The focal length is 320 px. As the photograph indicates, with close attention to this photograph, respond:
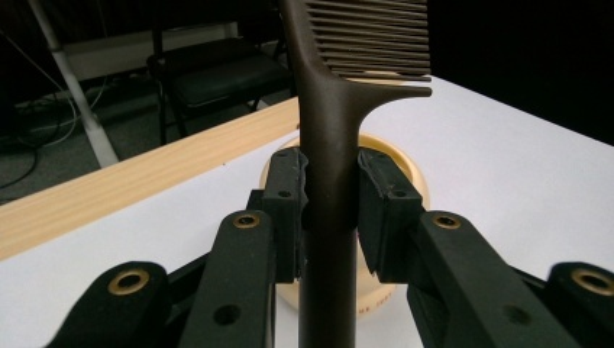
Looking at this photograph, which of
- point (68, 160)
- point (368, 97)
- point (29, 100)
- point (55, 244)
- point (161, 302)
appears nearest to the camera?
point (161, 302)

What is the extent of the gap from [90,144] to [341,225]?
1.650 m

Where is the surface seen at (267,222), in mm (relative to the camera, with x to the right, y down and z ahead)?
(-9, 11, 74)

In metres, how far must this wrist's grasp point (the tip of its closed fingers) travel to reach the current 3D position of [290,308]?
0.145

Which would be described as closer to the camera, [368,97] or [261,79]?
[368,97]

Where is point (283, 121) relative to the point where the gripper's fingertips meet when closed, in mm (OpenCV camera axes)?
(-44, -77, 331)

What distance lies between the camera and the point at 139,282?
60mm

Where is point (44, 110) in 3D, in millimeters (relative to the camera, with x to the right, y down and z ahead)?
(-1306, -314, 1547)

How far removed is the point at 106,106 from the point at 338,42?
1886 millimetres

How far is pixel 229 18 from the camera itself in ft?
2.830

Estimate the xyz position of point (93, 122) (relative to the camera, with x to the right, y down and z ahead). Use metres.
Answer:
(-0.968, -0.234, 1.412)

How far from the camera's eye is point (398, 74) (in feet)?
0.379

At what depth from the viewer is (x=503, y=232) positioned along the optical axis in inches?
11.11

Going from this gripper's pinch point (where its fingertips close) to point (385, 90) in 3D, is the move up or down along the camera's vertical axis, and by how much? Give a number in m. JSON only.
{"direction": "up", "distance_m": 0.031}

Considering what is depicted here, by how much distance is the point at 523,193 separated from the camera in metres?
0.323

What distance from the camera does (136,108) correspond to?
1.643m

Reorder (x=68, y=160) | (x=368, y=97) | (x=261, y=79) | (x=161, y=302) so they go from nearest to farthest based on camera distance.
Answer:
(x=161, y=302) < (x=368, y=97) < (x=261, y=79) < (x=68, y=160)

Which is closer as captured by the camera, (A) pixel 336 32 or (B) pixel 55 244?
(A) pixel 336 32

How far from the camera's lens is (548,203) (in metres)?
0.314

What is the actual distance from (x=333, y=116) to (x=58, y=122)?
187.5cm

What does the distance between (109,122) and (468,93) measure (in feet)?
5.292

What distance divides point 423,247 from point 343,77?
0.205ft

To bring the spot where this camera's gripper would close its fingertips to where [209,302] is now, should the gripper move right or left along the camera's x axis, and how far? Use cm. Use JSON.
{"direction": "left", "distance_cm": 2.6}

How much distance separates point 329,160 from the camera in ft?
0.330

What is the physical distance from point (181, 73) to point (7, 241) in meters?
0.830

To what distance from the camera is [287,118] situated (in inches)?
17.61

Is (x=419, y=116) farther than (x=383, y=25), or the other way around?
(x=419, y=116)
